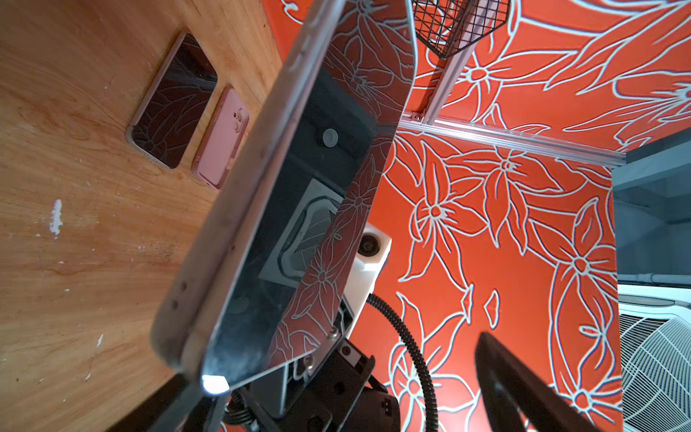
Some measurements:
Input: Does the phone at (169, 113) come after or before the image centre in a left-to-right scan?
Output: before
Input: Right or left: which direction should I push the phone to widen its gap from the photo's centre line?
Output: left
